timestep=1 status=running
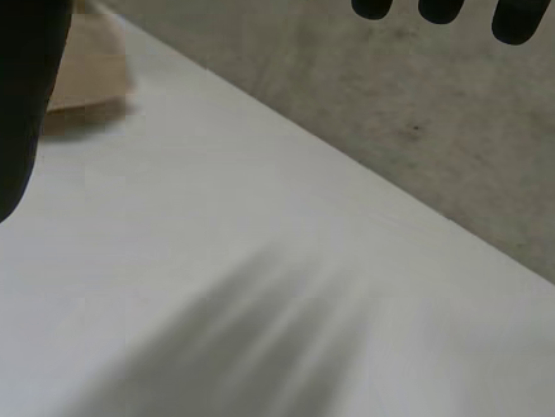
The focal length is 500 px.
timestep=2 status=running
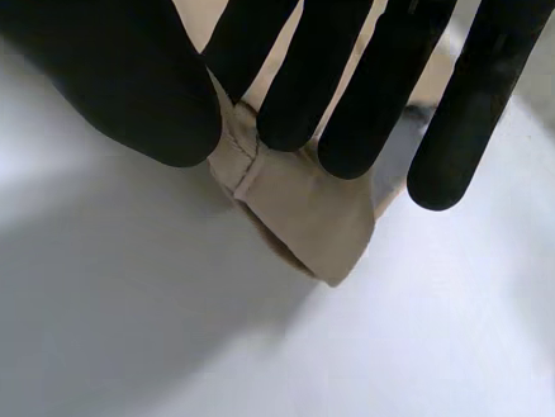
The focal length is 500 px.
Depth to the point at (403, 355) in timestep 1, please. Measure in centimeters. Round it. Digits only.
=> 33
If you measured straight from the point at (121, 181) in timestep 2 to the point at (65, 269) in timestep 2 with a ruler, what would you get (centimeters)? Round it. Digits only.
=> 4
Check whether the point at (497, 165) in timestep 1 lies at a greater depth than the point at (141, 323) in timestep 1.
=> yes
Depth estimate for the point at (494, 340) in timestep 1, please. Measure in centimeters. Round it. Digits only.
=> 40
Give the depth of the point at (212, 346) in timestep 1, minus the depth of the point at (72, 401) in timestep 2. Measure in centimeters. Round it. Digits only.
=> 13
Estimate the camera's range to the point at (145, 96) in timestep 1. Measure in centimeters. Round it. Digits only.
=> 52
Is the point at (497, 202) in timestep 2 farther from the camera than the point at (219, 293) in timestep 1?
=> yes
